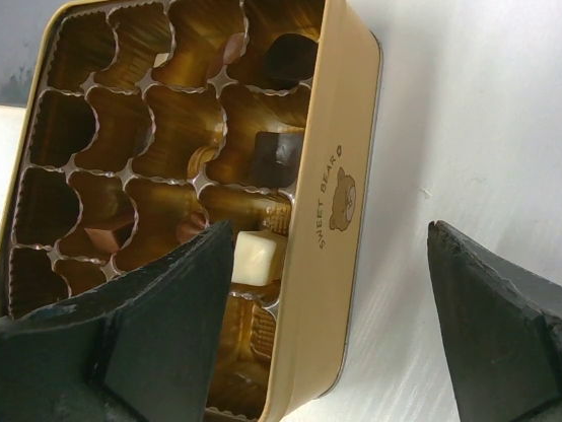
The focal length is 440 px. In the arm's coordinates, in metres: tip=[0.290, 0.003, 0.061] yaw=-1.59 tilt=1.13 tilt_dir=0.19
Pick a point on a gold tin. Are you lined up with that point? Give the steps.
Gold tin: at (97, 135)
Going straight down, the gripper lands at: (380, 238)
Offset right in the image ≈ -0.135 m
Offset up in the image ≈ 0.053 m
Image right, in the arm's axes = (cos(yaw), sin(yaw)) = (cos(-1.59), sin(-1.59)) = (-0.019, -1.000)
Image up, in the arm's axes = (-sin(yaw), cos(yaw)) = (1.000, -0.019)
Move = offset right × image right + offset up × image up = -0.135 × (-0.019, -1.000) + 0.053 × (1.000, -0.019) = (0.056, 0.134) m
New position = tip + move = (0.290, 0.003) + (0.056, 0.134) = (0.346, 0.137) m
Distance to move = √(0.056² + 0.134²) = 0.145 m
Lined up (within 0.02 m)? 0.145 ≥ 0.02, so no
